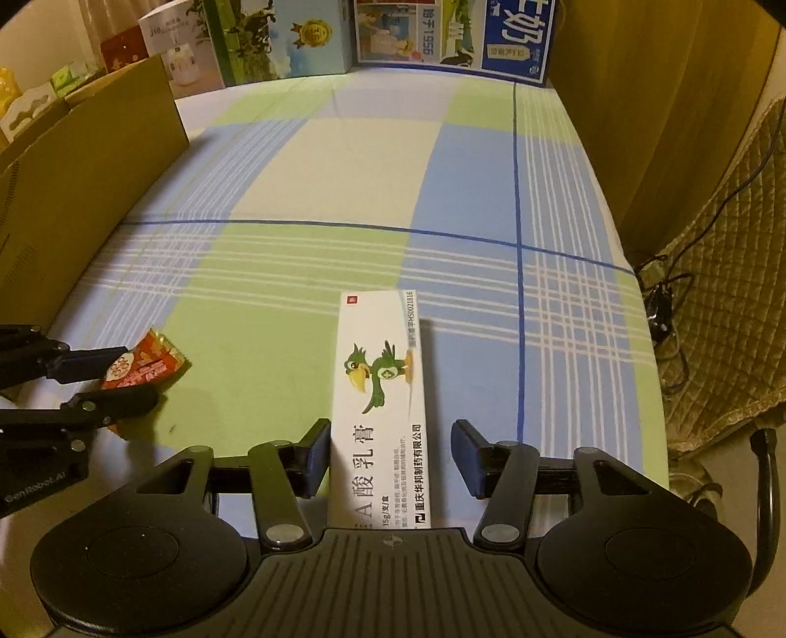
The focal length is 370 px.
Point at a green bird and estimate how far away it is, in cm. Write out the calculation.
Location: (386, 366)
Edge pixels: (351, 382), (411, 357)
Size in pixels = sqrt((411 - 351)^2 + (382 - 357)^2) = 65 px
True size ≈ 2.6 cm
Distance from the camera = focal length * true size / size in pixels = 370 * 2.6 / 65 = 14.8 cm
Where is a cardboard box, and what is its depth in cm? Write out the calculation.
Location: (378, 430)
Edge pixels: (332, 411), (424, 408)
Size in pixels = sqrt((424 - 332)^2 + (411 - 408)^2) = 92 px
True size ≈ 3.5 cm
Distance from the camera = focal length * true size / size in pixels = 370 * 3.5 / 92 = 14.1 cm
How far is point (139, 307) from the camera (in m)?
0.22
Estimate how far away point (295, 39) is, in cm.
37.6
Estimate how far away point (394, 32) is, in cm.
38.4
